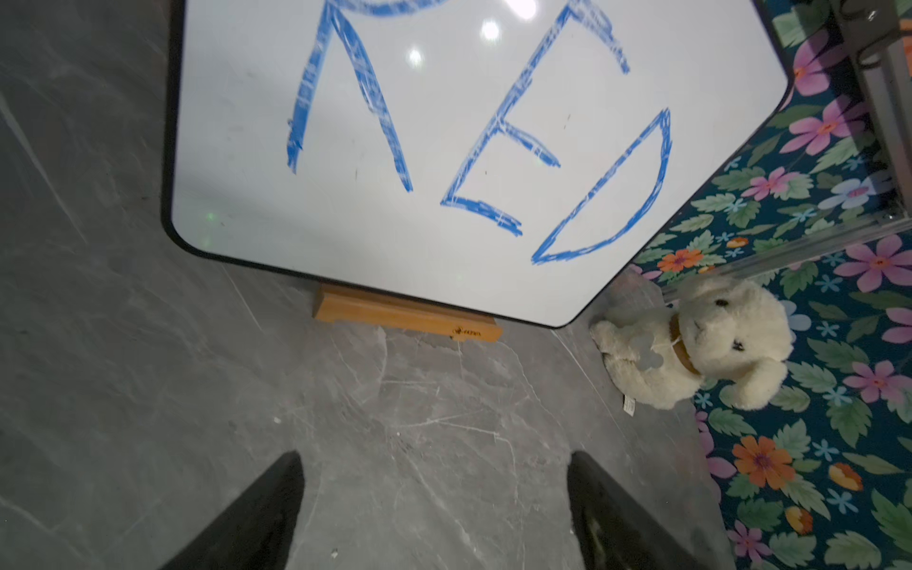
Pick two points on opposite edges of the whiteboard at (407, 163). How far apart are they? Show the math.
Real size ~ 44.2 cm
Opposite edges: (166, 163), (723, 163)
Apparent size = 723 - 166 = 557 px
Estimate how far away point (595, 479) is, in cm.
8.2
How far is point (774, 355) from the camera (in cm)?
38.6
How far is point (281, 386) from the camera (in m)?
0.261
